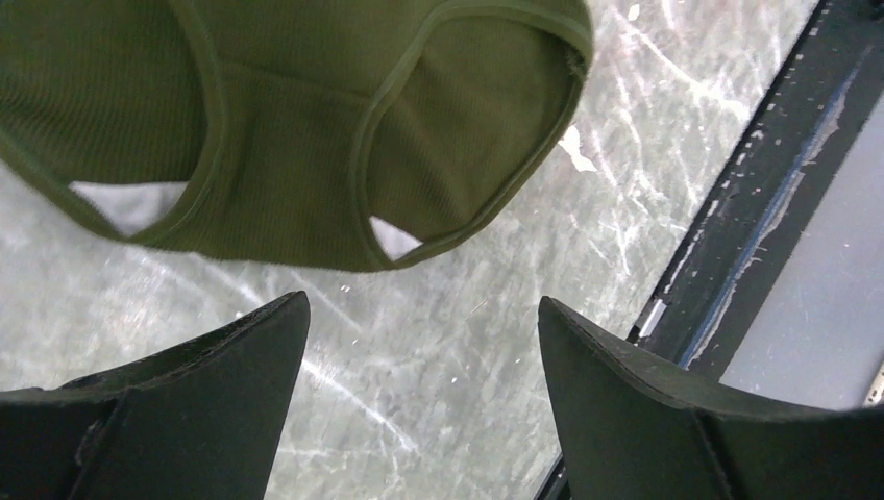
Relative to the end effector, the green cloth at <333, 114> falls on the left.
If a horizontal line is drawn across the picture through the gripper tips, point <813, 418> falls below it.
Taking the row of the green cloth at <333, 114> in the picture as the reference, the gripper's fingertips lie below it.
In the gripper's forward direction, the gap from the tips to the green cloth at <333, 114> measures 84 mm.
